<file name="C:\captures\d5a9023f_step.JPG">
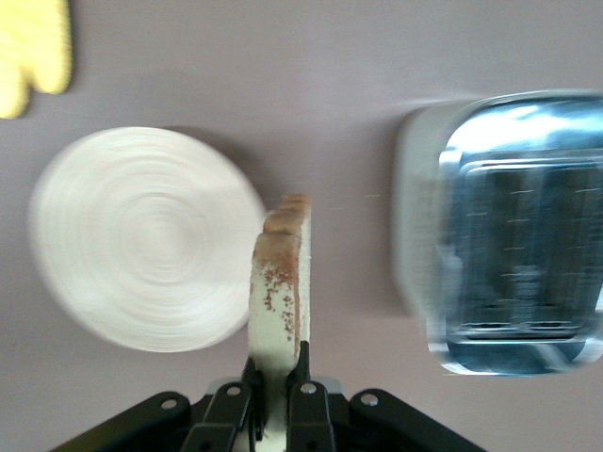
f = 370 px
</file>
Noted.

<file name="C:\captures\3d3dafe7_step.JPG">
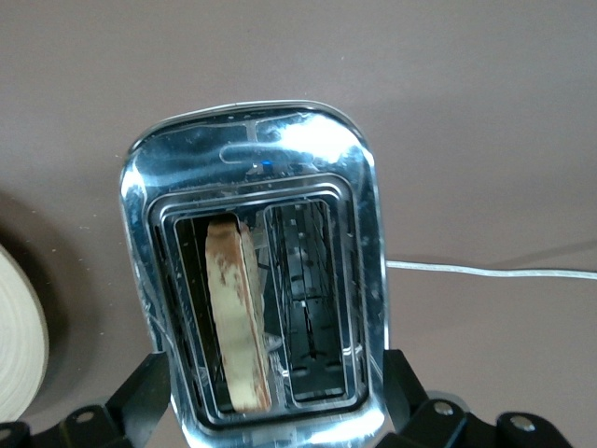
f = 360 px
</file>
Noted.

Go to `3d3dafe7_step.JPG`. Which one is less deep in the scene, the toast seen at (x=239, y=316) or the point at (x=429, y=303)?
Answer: Out of the toast seen at (x=239, y=316) and the point at (x=429, y=303), closest to the camera is the toast seen at (x=239, y=316).
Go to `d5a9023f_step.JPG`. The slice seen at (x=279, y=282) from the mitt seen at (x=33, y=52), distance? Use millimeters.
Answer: Measured in 3D, the distance from the slice seen at (x=279, y=282) to the mitt seen at (x=33, y=52) is 494mm.
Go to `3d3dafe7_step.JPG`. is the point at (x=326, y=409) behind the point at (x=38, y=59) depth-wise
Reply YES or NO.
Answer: NO
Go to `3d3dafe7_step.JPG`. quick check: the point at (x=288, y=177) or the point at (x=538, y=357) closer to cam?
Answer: When the point at (x=288, y=177) and the point at (x=538, y=357) are compared by distance to the camera, the closer is the point at (x=288, y=177).
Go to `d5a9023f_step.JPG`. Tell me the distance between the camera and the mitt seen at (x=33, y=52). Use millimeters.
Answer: The mitt seen at (x=33, y=52) is at a depth of 431mm.
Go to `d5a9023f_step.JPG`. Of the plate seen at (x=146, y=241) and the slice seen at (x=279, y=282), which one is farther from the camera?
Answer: When the slice seen at (x=279, y=282) and the plate seen at (x=146, y=241) are compared by camera distance, the farther is the plate.
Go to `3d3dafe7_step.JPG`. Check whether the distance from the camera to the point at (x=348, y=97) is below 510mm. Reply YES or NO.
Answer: YES
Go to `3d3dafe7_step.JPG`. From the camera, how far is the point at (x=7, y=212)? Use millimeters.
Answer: Measured from the camera, the point at (x=7, y=212) is 375mm away.
